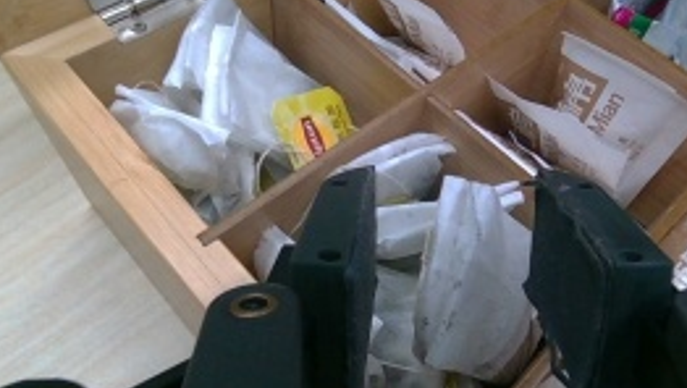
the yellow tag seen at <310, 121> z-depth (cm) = 16.6
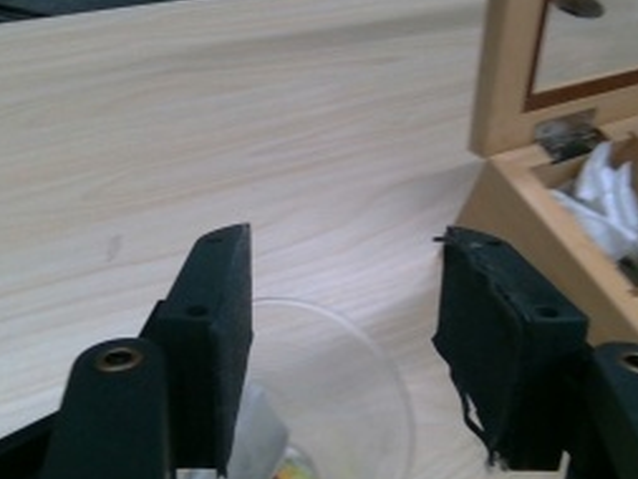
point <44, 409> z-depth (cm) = 22.8
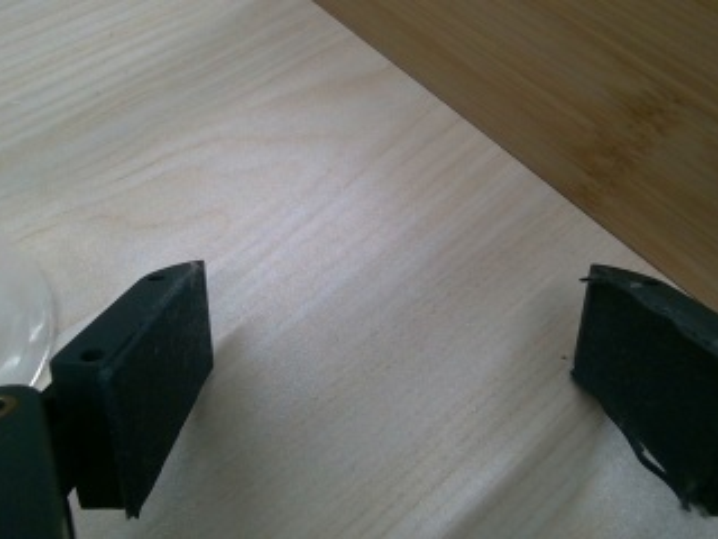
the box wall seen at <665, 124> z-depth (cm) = 9.4
